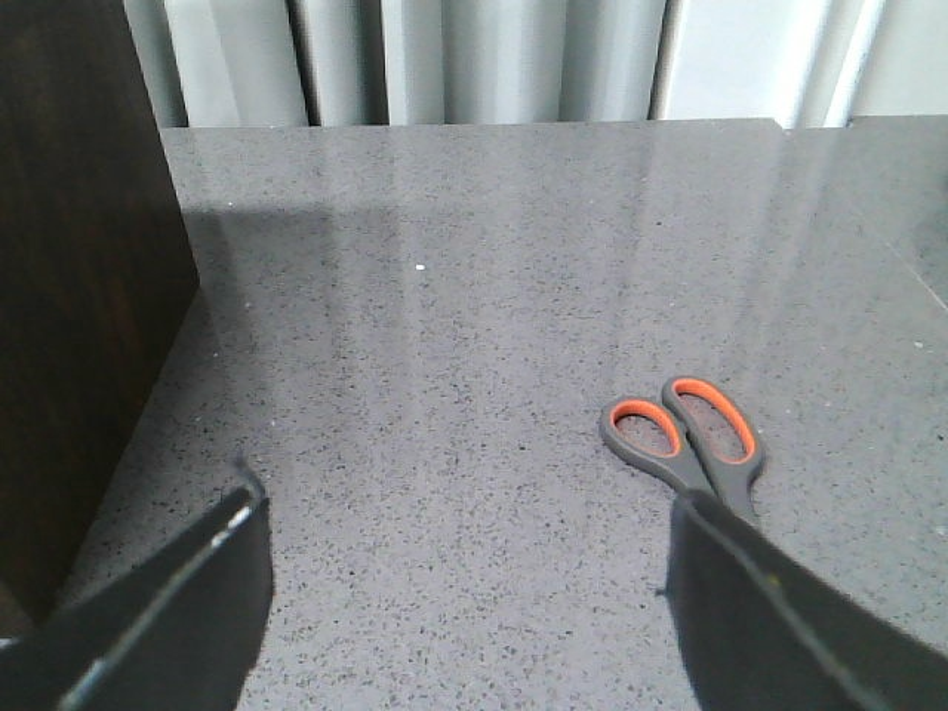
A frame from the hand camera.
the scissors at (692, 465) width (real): 8 centimeters.
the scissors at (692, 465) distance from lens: 36 centimeters.
